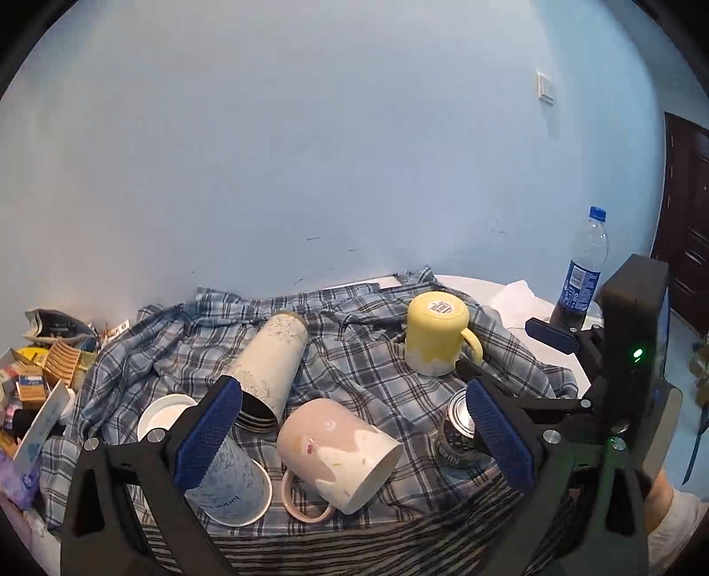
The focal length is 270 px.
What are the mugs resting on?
They are resting on a rumpled plaid cloth spread over a table.
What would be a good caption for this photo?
A gripper reaches toward an assortment of mugs and other containers on a checked cloth beside a pale blue wall.
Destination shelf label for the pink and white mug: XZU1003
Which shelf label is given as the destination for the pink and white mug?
XZU1003
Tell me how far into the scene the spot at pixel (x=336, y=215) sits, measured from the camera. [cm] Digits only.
51.4
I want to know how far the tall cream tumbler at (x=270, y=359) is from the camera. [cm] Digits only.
29.6
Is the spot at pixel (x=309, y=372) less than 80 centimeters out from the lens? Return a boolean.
true
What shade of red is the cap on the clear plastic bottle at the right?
It's not red; the cap is blue.
